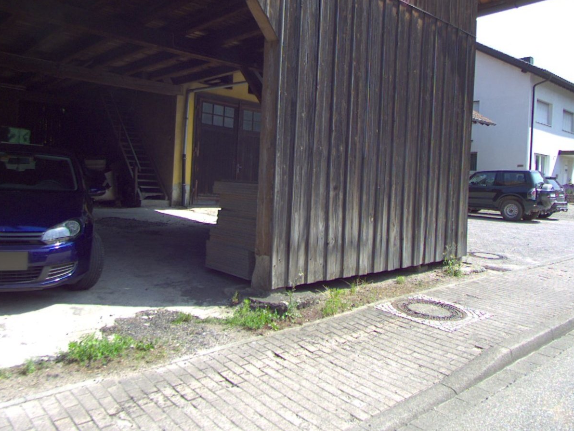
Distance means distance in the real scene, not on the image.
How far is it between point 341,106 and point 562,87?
1120 inches

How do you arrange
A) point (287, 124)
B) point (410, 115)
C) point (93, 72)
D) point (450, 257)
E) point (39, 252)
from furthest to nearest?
point (93, 72)
point (450, 257)
point (410, 115)
point (287, 124)
point (39, 252)

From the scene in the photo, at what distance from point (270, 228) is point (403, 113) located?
2.62 metres

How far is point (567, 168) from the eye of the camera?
30659 mm

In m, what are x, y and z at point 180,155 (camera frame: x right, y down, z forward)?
(-3.25, -1.75, 14.28)

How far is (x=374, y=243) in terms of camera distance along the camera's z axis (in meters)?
6.20

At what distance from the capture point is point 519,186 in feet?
58.5

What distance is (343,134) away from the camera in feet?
18.4

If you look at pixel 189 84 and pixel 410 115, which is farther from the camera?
pixel 189 84

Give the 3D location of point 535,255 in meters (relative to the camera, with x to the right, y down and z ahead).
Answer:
(4.86, 0.74, 9.85)

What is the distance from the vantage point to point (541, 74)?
26.6 meters

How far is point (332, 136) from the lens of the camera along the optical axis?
215 inches

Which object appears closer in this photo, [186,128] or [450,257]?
[450,257]

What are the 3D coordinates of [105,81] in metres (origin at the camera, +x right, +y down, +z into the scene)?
(-4.96, -3.52, 12.53)

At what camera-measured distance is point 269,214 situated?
505cm

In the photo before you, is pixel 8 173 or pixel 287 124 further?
pixel 8 173

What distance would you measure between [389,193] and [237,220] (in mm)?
2054

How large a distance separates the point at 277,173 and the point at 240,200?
914 mm

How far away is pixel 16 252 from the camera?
158 inches

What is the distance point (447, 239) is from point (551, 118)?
25110 millimetres

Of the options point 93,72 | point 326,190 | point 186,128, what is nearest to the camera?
point 326,190

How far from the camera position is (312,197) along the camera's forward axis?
5336 millimetres

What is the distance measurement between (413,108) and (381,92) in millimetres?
705
